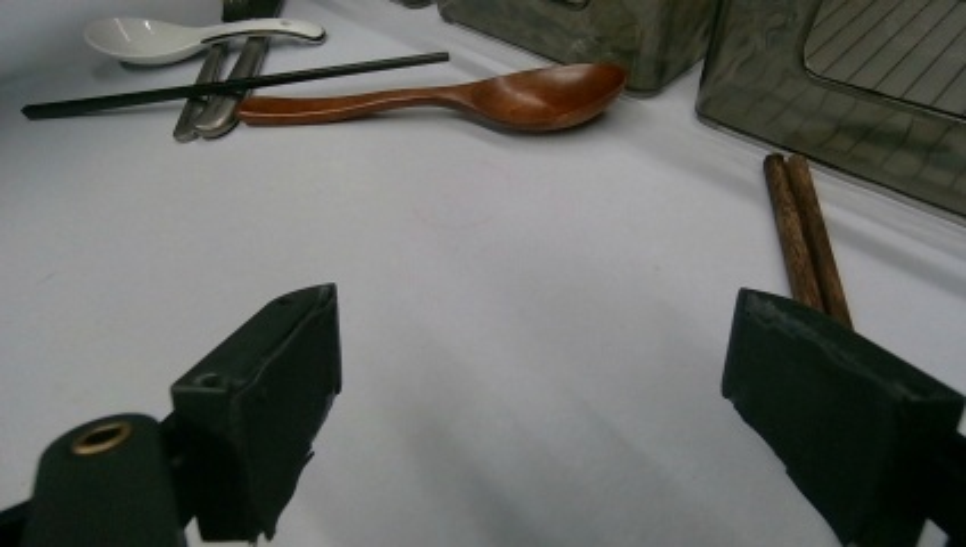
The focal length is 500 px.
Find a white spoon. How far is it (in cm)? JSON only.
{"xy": [140, 39], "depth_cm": 28.7}
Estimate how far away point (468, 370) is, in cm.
14.3
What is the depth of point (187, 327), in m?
0.17
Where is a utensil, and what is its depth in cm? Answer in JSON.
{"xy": [76, 108], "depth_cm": 26.7}
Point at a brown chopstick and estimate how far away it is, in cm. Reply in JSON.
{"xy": [809, 267], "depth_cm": 14.8}
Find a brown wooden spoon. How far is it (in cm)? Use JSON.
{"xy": [545, 99], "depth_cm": 20.1}
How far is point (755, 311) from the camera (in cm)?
8.2
